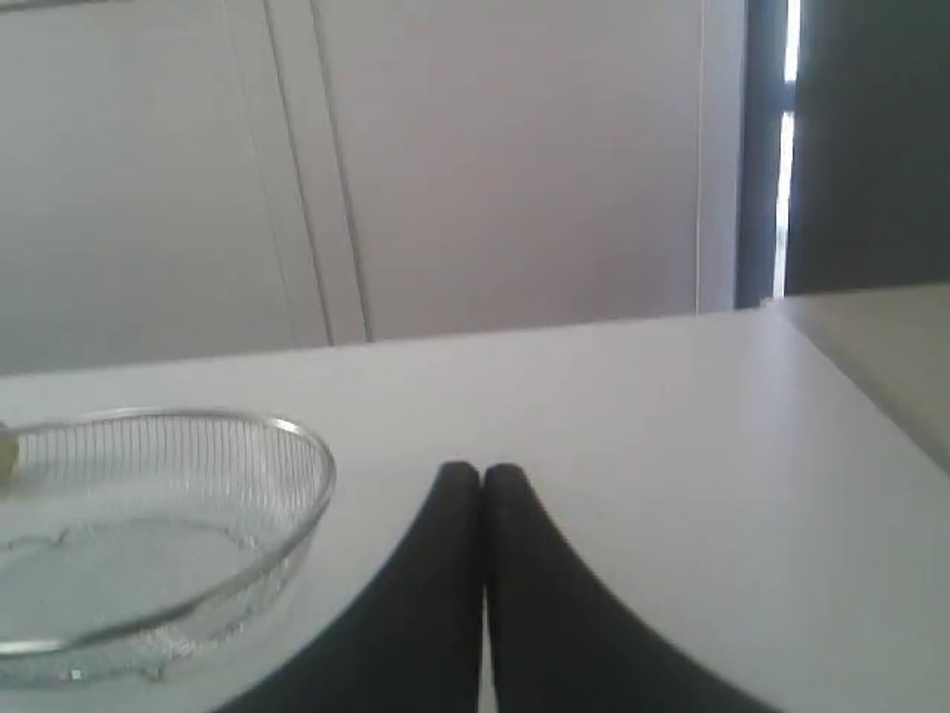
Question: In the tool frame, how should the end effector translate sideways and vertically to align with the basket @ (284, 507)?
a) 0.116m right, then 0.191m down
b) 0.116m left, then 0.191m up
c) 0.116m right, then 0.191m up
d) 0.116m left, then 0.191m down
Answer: d) 0.116m left, then 0.191m down

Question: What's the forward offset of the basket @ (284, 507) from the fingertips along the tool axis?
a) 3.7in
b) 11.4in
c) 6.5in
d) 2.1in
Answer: b) 11.4in

